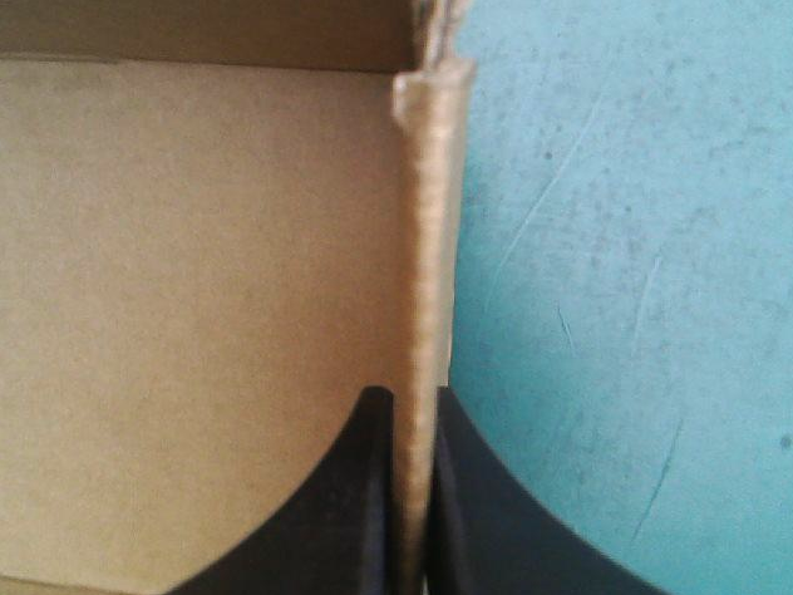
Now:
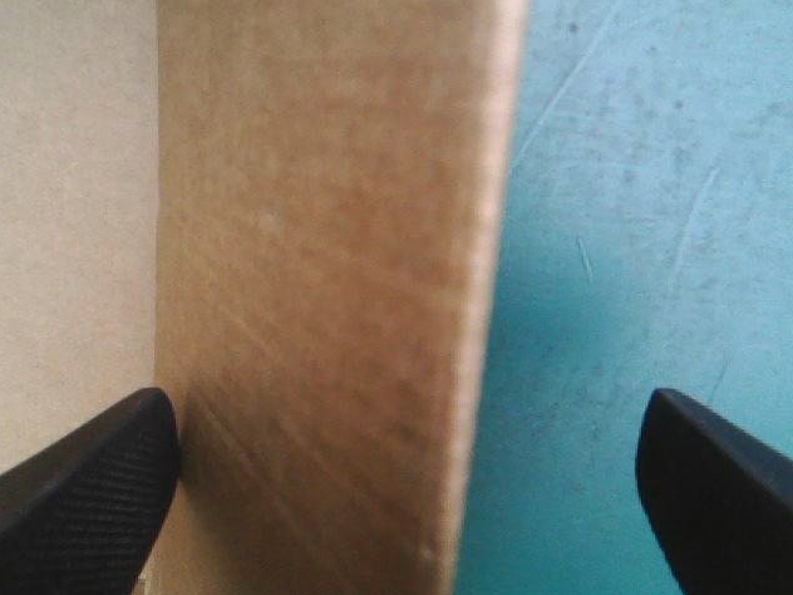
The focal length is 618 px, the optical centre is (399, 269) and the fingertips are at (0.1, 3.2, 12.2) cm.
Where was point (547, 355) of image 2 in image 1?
[538, 407]
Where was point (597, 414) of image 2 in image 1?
[582, 459]
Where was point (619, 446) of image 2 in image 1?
[601, 487]
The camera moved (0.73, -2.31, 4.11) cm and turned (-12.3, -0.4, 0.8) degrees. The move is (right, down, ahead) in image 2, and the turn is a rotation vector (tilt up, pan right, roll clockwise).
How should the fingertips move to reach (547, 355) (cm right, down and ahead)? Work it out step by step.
Match in image 1: (538, 407)
Lens distortion: small
Corrected for the turn = (538, 407) rotated by (12.3, 0.4, -0.8) degrees = (540, 270)
Parallax in y = 270 − 355 = -85 px
Pixels from centre = 270 − 269 = 1 px
Depth = (focal length × move down − pixels from centre × move ahead) / parallax = (618 × (-2.31) − 1 × 4.11) / (-85) = (-1427.58 − 4.11) / (-85) = -1431.69 / (-85) = 16.8 cm
Right of the camera = (x − centre x) × depth / focal length = (547 − 399) × 16.8 / 618 = 4.0 cm
Down from the camera = (y − centre y) × depth / focal length = (355 − 269) × 16.8 / 618 = 2.3 cm
Offset = (right, down, depth) − fingertips = (4.0, 2.3, 16.8) − (0.1, 3.2, 12.2) = (3.9, -0.9, 4.6) cm
Would the fingertips close on that exact spot? no
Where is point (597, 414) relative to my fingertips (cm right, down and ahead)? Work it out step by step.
Match in image 1: (582, 459)
Lens distortion: small
Corrected for the turn = (582, 459) rotated by (12.3, 0.4, -0.8) degrees = (581, 319)
Parallax in y = 319 − 414 = -95 px
Pixels from centre = 319 − 269 = 50 px
Depth = (focal length × move down − pixels from centre × move ahead) / parallax = (618 × (-2.31) − 50 × 4.11) / (-95) = (-1427.58 − 205.5) / (-95) = -1633.08 / (-95) = 17.2 cm
Right of the camera = (x − centre x) × depth / focal length = (597 − 399) × 17.2 / 618 = 5.5 cm
Down from the camera = (y − centre y) × depth / focal length = (414 − 269) × 17.2 / 618 = 4.0 cm
Offset = (right, down, depth) − fingertips = (5.5, 4.0, 17.2) − (0.1, 3.2, 12.2) = (5.4, 0.8, 5.0) cm
Would the fingertips close on that exact spot? no
